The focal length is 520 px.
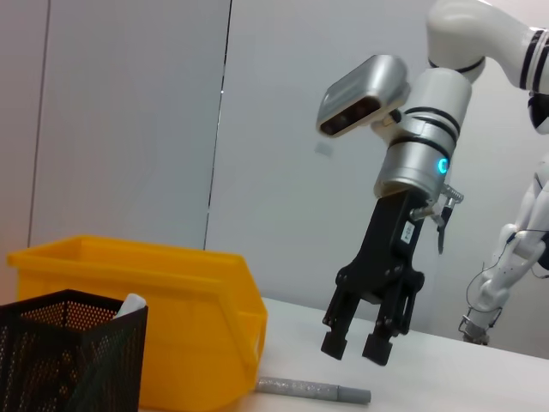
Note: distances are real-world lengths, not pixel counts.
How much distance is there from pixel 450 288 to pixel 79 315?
7.592 ft

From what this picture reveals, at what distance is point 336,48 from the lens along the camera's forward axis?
873 mm

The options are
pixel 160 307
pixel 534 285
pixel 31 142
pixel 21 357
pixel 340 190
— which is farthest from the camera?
pixel 534 285

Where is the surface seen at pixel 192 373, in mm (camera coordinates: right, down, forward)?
(-65, 141, 447)

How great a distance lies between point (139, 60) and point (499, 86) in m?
2.074

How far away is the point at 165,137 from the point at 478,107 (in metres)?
1.976

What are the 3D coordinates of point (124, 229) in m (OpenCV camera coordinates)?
(-0.201, 0.030, 0.731)

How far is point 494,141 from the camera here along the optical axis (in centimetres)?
238.3

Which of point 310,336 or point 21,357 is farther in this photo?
point 310,336

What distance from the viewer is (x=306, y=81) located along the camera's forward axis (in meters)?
0.890

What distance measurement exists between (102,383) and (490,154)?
236.5 cm

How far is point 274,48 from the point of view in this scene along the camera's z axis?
905 mm

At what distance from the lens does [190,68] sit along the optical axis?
0.839m

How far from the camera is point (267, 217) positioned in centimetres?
92.0

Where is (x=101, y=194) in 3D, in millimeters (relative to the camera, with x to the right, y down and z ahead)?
(-216, -18, 676)

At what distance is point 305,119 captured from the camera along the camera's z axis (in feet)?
2.930

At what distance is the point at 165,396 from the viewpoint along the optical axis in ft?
1.483

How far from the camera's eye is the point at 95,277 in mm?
440

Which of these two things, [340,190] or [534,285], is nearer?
[340,190]

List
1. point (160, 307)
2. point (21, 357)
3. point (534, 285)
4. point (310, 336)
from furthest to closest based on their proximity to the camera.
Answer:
point (534, 285), point (310, 336), point (160, 307), point (21, 357)

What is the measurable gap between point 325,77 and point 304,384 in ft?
1.738

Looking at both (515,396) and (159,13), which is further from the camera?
(159,13)

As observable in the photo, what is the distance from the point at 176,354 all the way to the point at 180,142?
18.05 inches
